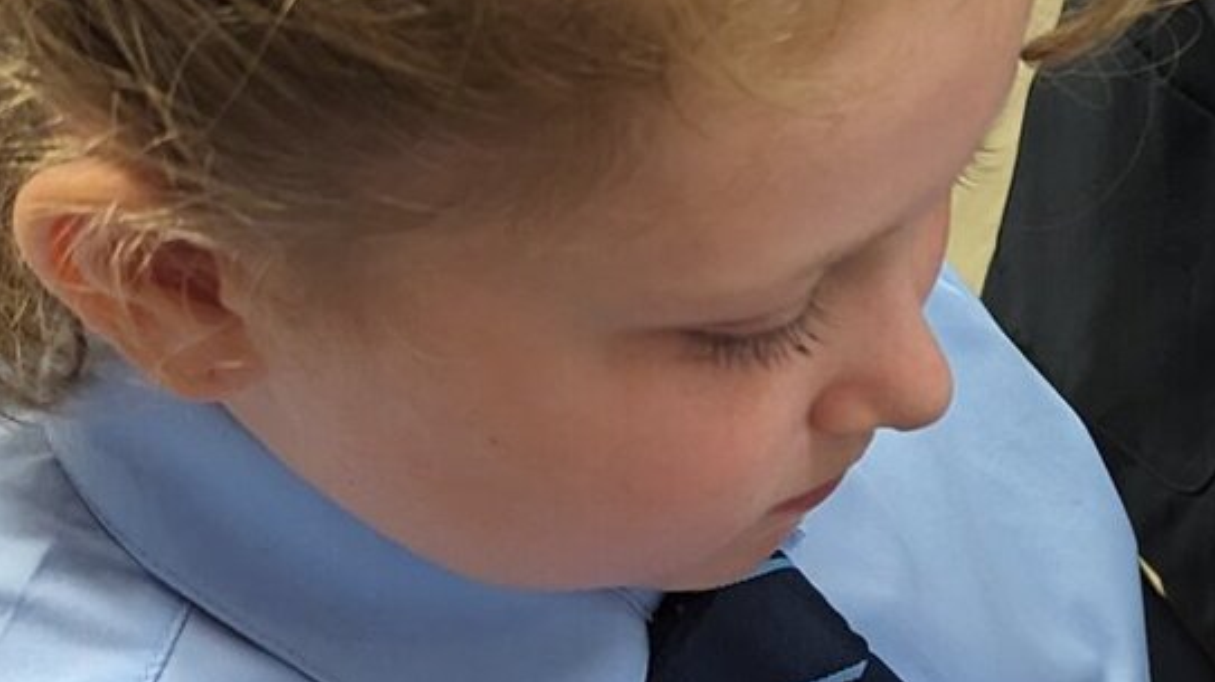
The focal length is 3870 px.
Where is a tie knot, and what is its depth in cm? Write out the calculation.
Location: (748, 649)
Edges: (650, 665), (855, 633)
Apparent size = √((855 − 650)² + (665 − 633)²) = 207 px
Physical size ≈ 3.8 cm
Depth = focal length × physical size / apparent size = 3870 × 3.8 / 207 = 71.0 cm
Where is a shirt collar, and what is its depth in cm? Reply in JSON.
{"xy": [363, 604], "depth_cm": 67.0}
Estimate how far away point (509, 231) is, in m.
0.612
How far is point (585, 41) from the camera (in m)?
0.596
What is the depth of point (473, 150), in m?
0.603
